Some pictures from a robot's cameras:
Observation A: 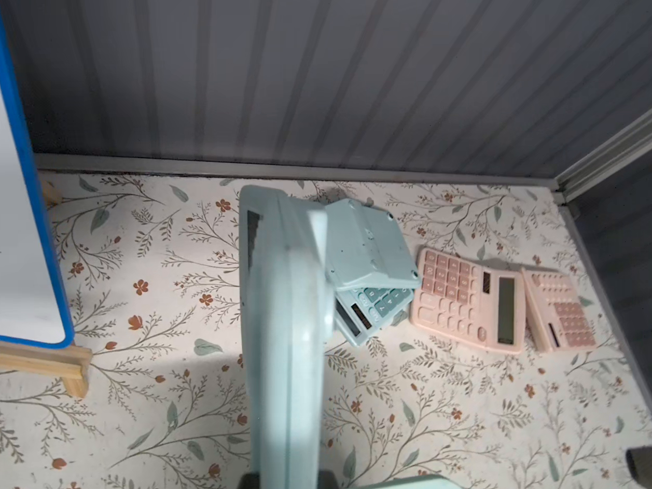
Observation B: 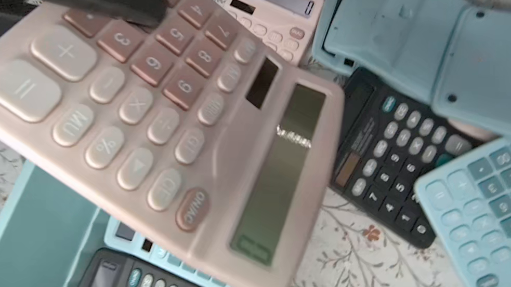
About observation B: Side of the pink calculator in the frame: left.
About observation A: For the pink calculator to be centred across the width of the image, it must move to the left.
